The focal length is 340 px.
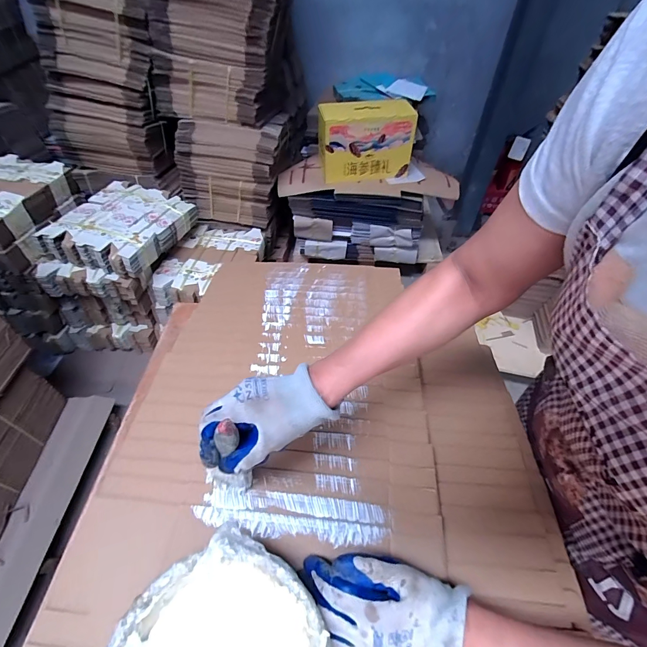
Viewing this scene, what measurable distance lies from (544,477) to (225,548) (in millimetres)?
425

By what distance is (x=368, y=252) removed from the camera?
1787mm

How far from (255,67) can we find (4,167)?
1034 mm

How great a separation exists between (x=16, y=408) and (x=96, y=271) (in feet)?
1.687

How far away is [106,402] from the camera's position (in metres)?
1.292

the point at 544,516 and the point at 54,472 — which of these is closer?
the point at 544,516

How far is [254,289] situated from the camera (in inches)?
29.35

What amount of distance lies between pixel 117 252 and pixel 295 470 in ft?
3.653

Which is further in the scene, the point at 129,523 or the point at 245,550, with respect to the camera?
the point at 129,523

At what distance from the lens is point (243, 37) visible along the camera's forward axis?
1231mm

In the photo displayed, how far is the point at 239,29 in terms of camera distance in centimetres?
120.7

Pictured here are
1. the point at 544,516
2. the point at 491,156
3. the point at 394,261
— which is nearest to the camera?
the point at 544,516

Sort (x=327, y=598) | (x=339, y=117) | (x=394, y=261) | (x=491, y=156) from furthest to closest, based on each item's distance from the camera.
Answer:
(x=491, y=156)
(x=394, y=261)
(x=339, y=117)
(x=327, y=598)

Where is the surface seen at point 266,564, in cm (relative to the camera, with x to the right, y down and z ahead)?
(-5.4, 23.2, 33.1)

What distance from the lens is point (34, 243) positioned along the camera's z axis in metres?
1.258

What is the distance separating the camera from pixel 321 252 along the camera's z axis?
1.809 metres

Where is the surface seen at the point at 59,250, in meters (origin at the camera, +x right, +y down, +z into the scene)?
(-0.958, -0.265, 1.251)

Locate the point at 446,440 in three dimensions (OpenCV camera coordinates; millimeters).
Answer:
(179, 171, 503)

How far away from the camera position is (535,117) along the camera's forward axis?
2016mm

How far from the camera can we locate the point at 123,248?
1230 millimetres

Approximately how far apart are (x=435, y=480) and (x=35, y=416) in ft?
4.279

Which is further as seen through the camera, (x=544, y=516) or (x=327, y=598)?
(x=544, y=516)

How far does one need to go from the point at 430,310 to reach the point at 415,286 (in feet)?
0.119
